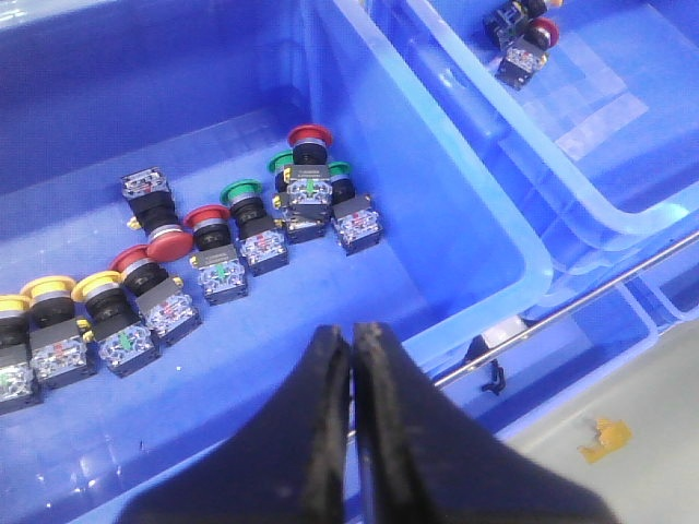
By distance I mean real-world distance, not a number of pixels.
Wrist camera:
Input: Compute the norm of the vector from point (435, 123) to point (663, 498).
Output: 119 centimeters
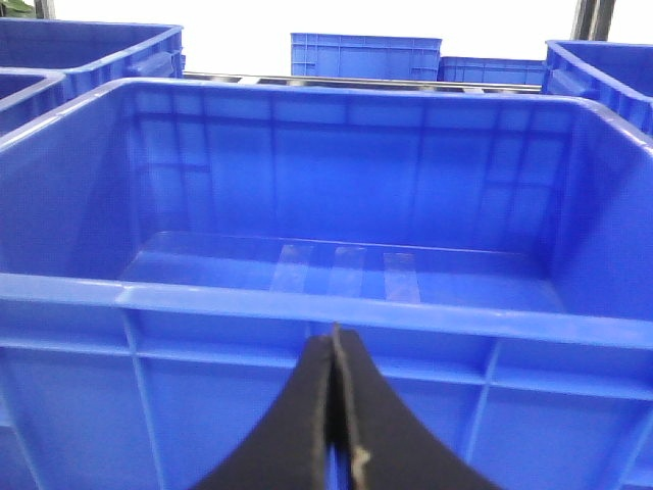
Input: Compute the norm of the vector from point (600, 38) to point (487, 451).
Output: 190 centimeters
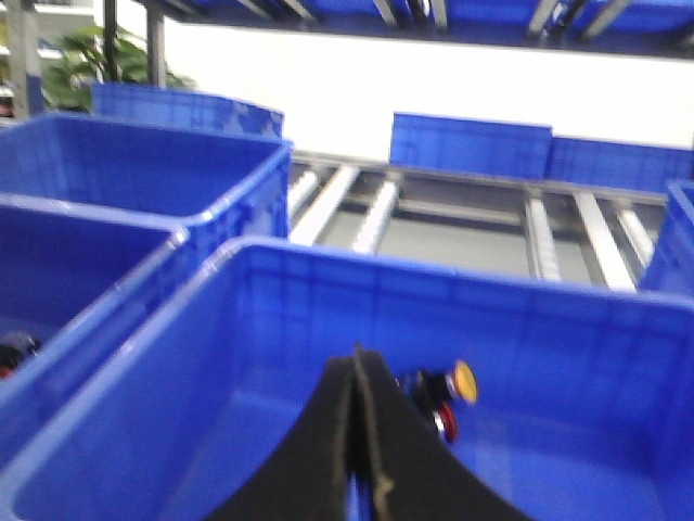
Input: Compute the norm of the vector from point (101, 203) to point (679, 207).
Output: 88 centimeters
